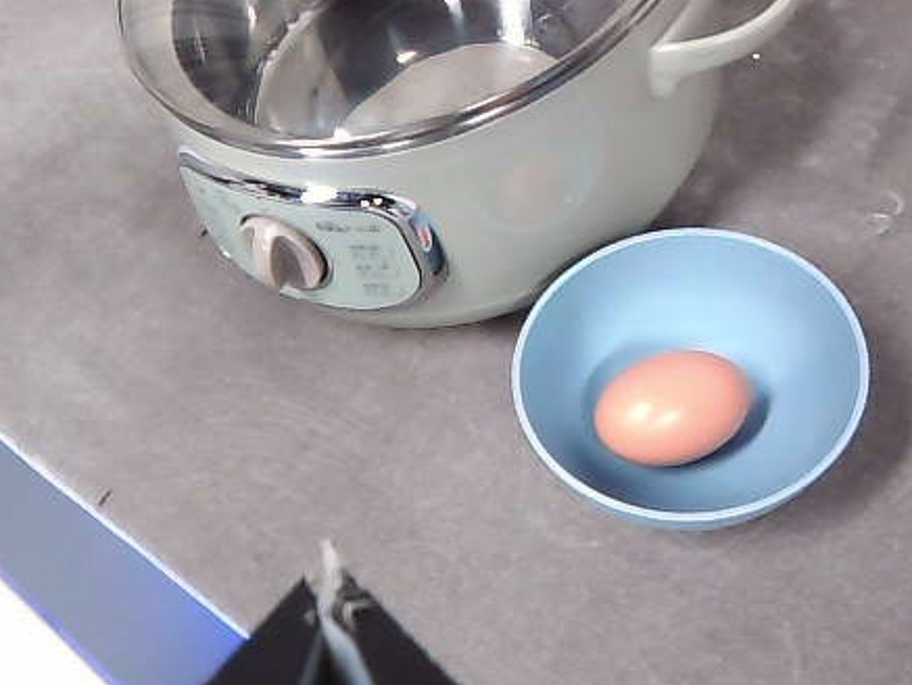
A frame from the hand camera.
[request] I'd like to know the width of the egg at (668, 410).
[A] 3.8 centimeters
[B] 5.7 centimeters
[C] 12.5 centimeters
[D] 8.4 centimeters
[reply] B
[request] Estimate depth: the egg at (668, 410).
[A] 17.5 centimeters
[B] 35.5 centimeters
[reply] B
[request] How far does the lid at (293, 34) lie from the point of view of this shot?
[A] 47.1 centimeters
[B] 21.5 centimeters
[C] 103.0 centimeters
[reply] A
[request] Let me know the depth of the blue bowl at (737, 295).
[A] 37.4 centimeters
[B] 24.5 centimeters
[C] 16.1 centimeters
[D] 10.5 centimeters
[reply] A
